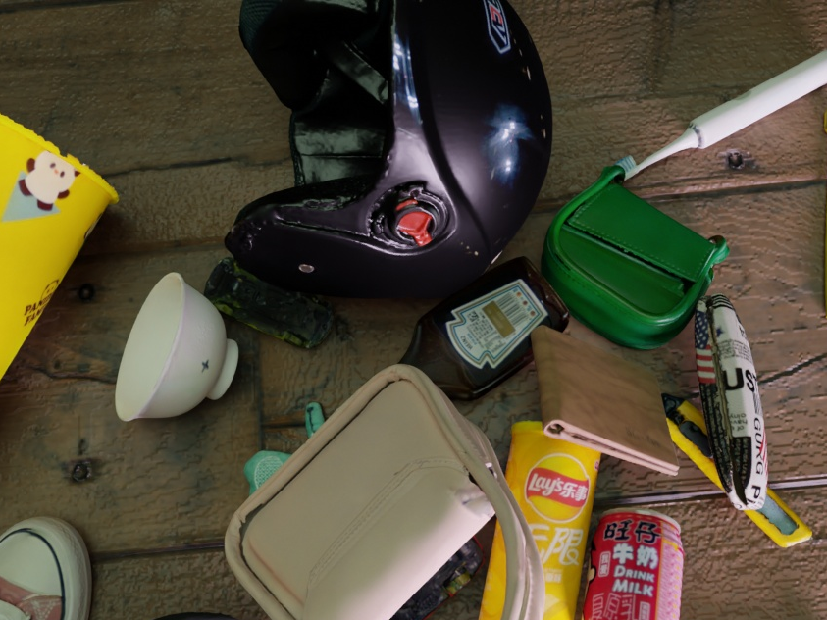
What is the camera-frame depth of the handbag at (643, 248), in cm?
71.6
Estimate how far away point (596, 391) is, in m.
0.65
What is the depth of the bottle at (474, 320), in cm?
70.8
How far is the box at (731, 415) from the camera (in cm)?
66.5
